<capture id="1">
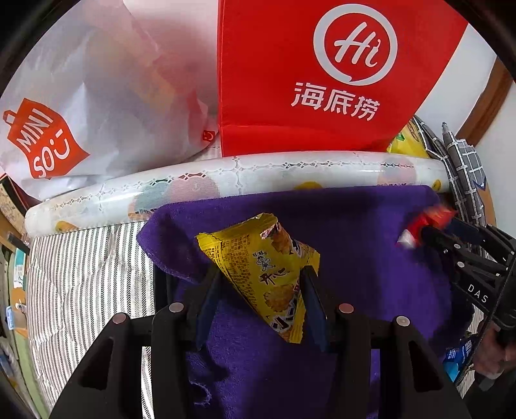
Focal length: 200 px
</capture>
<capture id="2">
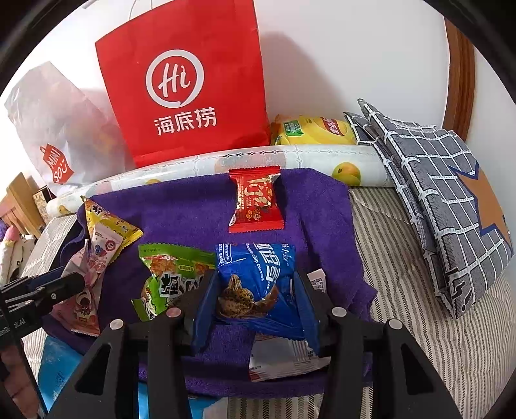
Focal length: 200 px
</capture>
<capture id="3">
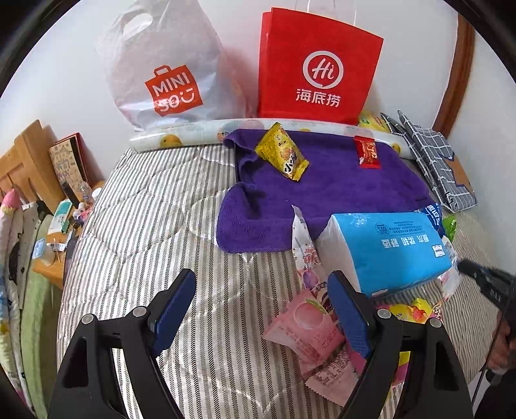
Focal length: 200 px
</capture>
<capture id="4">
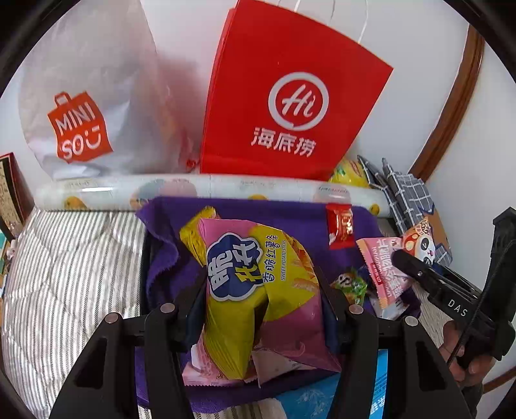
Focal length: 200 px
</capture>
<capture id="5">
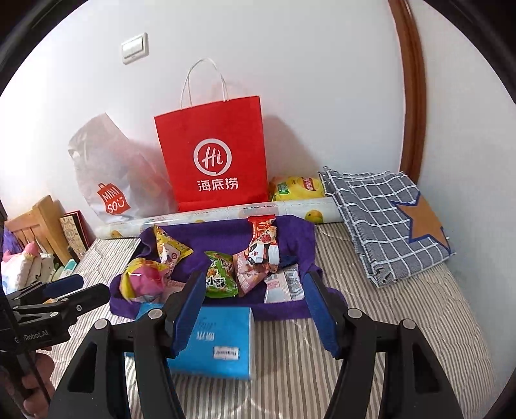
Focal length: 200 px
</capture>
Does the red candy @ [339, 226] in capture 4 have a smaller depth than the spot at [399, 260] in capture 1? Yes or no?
No
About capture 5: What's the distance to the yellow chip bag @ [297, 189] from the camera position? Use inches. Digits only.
18.8
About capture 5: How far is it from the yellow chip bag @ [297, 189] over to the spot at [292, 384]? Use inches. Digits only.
16.2
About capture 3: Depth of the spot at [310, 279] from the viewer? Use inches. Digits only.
6.3
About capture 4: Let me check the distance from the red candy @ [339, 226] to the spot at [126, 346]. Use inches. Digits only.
11.0
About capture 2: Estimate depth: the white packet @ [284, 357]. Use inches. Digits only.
4.1
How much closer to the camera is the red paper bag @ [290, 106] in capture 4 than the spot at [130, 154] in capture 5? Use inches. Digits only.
6.3
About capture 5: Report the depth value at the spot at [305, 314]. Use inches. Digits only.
9.8
